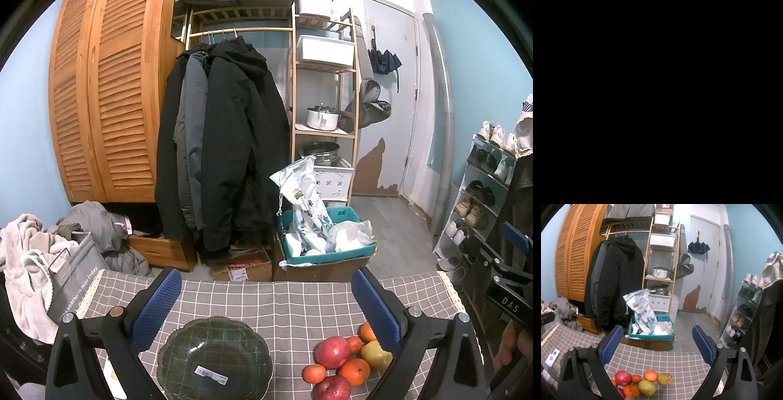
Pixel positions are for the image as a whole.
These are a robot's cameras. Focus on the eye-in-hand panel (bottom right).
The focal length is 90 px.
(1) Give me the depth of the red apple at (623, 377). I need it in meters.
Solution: Around 0.255 meters
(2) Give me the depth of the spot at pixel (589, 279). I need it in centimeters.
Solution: Around 61.7 centimeters
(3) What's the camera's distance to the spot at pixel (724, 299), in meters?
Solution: Around 1.395 meters
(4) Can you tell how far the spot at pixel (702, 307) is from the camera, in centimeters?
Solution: Around 182.4 centimeters
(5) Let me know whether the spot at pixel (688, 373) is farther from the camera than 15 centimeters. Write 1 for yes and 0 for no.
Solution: 1
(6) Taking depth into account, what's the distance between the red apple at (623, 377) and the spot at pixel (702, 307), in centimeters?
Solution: Around 191.9 centimeters
